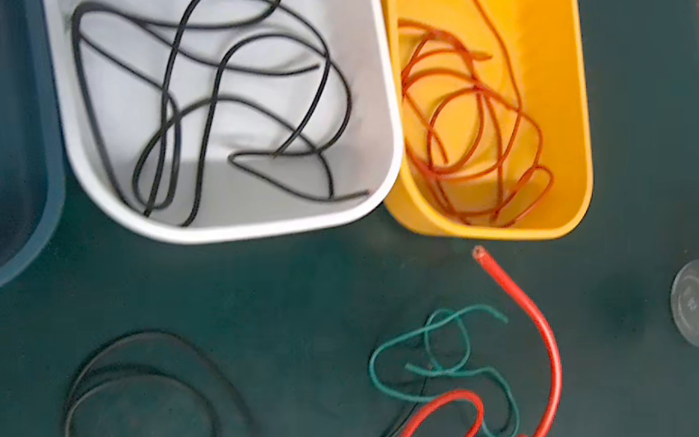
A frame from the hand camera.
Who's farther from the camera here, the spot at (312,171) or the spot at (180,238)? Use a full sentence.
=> Of the spot at (312,171) and the spot at (180,238), the camera is farther from the spot at (312,171).
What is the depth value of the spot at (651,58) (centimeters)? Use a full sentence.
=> The distance between the lens and the spot at (651,58) is 53.6 centimetres.
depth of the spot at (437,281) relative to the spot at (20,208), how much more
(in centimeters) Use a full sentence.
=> Seen from the camera, the spot at (437,281) lies further off than the spot at (20,208) by about 7.7 centimetres.
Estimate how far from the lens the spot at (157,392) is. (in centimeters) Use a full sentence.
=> From where the picture was taken, the spot at (157,392) is about 33.6 centimetres away.
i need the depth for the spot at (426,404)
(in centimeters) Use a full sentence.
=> Relative to the camera, the spot at (426,404) sits at a depth of 38.5 centimetres.
